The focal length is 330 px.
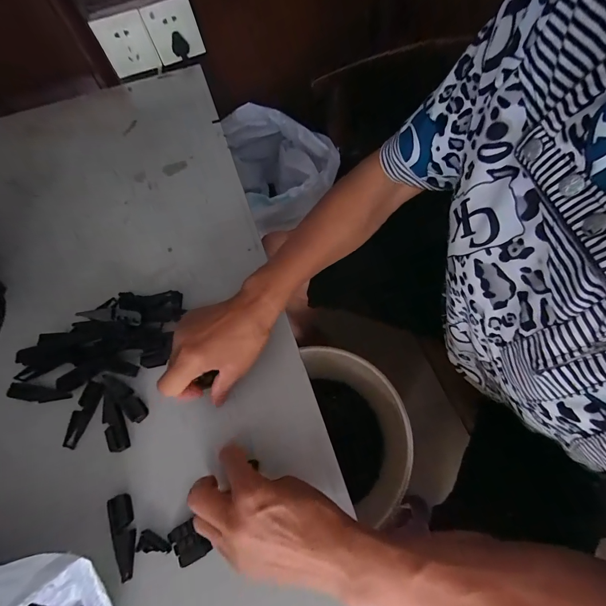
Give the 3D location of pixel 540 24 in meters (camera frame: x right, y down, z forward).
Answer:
(0.130, -0.152, 0.178)

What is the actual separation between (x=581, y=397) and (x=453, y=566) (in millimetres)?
141

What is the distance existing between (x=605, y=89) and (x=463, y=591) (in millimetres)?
300

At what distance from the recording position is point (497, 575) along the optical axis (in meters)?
0.220

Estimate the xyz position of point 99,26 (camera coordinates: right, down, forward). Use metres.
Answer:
(-0.355, -0.484, 0.568)

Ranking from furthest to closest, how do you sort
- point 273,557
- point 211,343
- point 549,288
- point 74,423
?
1. point 74,423
2. point 211,343
3. point 273,557
4. point 549,288

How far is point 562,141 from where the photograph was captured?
177mm

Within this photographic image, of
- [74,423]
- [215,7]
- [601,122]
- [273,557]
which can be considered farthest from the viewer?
[215,7]

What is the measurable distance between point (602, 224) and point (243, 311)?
0.254 meters

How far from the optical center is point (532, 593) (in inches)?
8.34

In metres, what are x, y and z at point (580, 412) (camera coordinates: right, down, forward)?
(0.171, 0.067, 0.200)

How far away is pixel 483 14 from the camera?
2.462 feet

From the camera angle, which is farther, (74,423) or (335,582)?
(74,423)

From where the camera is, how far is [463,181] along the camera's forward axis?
25.0 cm

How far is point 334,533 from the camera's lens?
231 mm

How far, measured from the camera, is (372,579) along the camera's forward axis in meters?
0.218

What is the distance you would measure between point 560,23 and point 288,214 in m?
0.596

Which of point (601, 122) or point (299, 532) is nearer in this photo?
point (601, 122)

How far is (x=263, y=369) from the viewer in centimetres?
35.1

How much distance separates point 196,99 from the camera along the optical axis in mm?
651

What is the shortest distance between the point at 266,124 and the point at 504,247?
0.737m

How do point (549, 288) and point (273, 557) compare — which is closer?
point (549, 288)

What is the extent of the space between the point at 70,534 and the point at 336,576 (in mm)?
254
